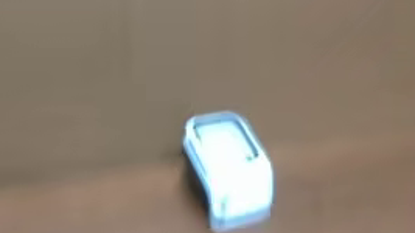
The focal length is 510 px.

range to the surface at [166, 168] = 767 millimeters
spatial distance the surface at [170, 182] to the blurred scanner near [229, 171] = 121 millimeters
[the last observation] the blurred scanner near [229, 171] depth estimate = 647 millimeters
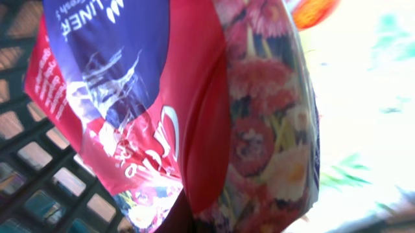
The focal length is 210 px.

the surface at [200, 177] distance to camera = 65 millimeters
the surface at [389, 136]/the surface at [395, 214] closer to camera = the surface at [389, 136]
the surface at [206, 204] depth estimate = 62 millimeters
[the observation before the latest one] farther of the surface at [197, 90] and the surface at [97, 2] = the surface at [197, 90]
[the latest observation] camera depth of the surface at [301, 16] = 98 millimeters
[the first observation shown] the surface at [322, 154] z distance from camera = 826 millimeters
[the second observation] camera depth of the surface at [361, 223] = 146 millimeters
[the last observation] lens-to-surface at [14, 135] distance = 149 millimeters
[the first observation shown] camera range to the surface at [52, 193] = 699 millimeters
